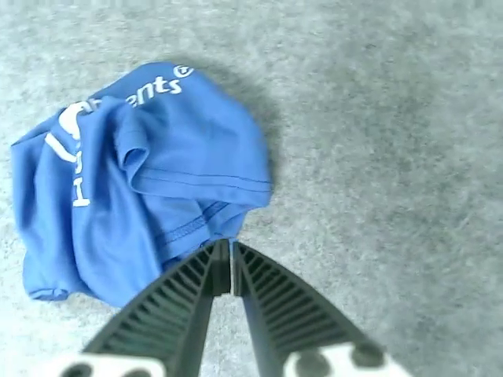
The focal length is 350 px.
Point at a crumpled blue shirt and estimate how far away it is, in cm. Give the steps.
Location: (141, 180)
Edges: (26, 248), (248, 112)
Apparent size = sqrt((248 - 26)^2 + (248 - 112)^2) = 260 px
True size: about 17.8 cm
Depth = focal length * true size / apparent size = 350 * 17.8 / 260 = 24.0 cm
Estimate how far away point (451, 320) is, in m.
0.261
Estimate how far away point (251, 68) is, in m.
0.265
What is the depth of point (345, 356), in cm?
7.4
